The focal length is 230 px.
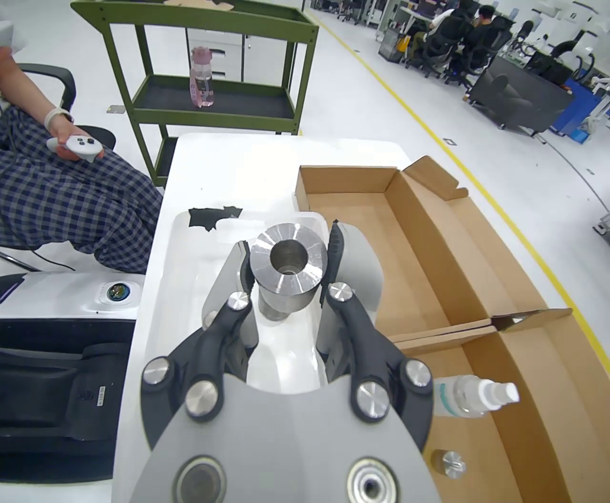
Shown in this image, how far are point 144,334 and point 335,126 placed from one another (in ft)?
6.714

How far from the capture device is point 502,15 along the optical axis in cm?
264.5

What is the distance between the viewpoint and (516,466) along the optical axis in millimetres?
234

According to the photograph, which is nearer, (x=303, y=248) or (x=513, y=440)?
(x=303, y=248)

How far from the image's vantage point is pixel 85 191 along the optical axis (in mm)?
476

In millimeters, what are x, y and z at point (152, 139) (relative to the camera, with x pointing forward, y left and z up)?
(1398, 905, 637)

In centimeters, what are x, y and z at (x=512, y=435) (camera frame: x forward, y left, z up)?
(24.7, -27.0, -24.2)

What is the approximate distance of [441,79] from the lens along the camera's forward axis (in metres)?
3.464

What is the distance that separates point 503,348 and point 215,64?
2123mm

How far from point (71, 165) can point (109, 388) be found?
52.5 cm

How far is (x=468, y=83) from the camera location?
3386 millimetres

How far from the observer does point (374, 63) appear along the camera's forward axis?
10.706ft

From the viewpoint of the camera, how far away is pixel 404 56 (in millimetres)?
3419

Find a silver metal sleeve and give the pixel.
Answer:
[289, 267]

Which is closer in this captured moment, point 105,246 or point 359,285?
point 359,285

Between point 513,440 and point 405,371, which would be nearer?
point 405,371

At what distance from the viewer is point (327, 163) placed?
1.797 ft

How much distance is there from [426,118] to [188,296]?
2922 mm
